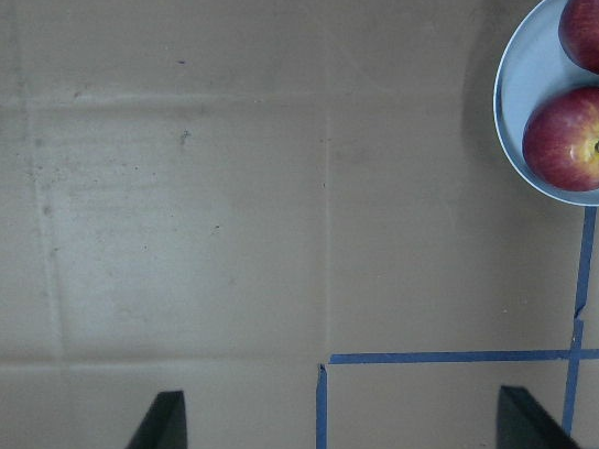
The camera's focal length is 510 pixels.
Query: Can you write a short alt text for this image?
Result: Red fruit on a pale blue plate at the corner of a mostly bare, creased surface marked with blue tape.
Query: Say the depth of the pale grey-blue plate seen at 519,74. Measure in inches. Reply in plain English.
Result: I'd estimate 16.2 in.
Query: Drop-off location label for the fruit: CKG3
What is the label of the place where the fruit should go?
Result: The fruit should go to the location labelled CKG3.
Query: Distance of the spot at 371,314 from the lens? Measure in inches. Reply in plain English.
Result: I'd say 18.4 in.
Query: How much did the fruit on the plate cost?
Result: Can't tell from the photo
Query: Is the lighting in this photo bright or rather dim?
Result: Rather dim
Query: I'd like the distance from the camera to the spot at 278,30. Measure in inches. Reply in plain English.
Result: It's about 16.1 in away.
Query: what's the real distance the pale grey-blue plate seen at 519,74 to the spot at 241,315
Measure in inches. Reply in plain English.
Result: Looks like 12.4 in.
